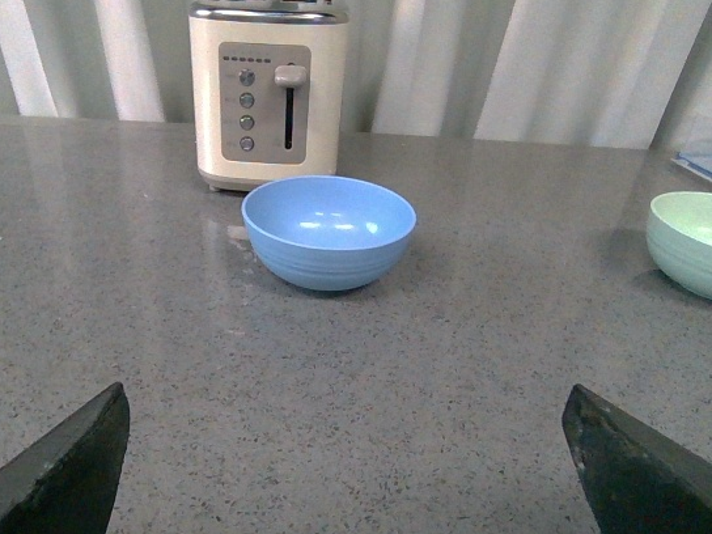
Question: need to line the fingers up with the green bowl near x=681, y=240, which way, left or right?
A: left B: right
Answer: B

Question: The gripper tips — how far from the blue bowl near x=330, y=232?
A: 675 mm B: 205 mm C: 113 mm D: 372 mm
Answer: D

